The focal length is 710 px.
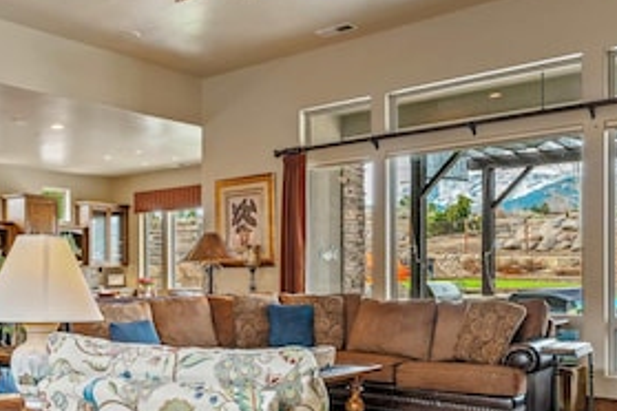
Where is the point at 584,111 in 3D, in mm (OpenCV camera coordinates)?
(2128, -698, 6192)

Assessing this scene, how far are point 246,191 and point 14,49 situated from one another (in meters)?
2.88

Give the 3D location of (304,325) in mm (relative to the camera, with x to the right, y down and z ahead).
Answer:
(-53, 1061, 6157)

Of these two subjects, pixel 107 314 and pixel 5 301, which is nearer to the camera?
pixel 5 301

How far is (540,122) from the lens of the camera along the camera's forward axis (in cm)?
639

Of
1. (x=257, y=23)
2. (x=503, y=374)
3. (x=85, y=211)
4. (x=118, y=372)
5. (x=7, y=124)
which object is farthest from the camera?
(x=85, y=211)

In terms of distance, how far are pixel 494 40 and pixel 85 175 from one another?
7.81m

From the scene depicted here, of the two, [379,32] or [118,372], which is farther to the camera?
[379,32]

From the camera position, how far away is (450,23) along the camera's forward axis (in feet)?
22.3

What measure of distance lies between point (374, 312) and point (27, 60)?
3834 mm

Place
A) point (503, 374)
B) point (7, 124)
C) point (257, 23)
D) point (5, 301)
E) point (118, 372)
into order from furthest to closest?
point (7, 124), point (257, 23), point (503, 374), point (5, 301), point (118, 372)

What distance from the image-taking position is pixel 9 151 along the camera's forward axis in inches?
377

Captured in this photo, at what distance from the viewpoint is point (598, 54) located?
20.1 ft

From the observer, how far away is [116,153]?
32.8 ft

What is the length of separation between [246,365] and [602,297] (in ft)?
16.8

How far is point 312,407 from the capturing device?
1.48 m

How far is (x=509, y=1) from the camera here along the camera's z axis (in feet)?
21.4

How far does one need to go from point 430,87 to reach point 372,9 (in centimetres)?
92

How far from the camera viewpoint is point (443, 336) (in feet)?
18.8

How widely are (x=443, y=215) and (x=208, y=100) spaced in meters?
3.05

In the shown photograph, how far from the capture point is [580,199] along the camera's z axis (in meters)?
6.25

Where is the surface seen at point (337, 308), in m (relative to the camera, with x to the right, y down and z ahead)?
(0.24, 0.93, 6.39)

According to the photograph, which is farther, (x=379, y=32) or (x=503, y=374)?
(x=379, y=32)
